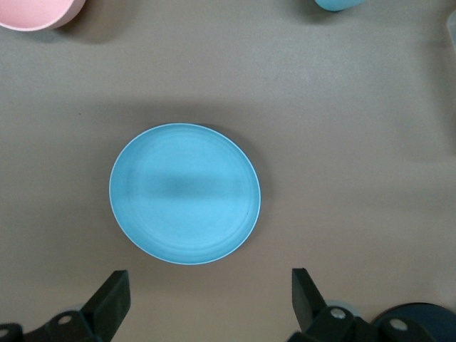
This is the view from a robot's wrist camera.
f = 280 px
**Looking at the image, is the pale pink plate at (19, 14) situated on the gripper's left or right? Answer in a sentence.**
To reach the pale pink plate at (19, 14), the hand has to go left.

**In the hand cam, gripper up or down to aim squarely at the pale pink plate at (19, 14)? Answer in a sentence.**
Seen from the hand camera, aiming at the pale pink plate at (19, 14) calls for a shift up.

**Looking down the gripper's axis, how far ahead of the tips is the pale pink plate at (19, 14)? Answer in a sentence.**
Along where the gripper points, the separation between its tips and the pale pink plate at (19, 14) is 16.6 centimetres.

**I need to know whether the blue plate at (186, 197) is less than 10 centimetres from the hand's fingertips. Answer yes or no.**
No

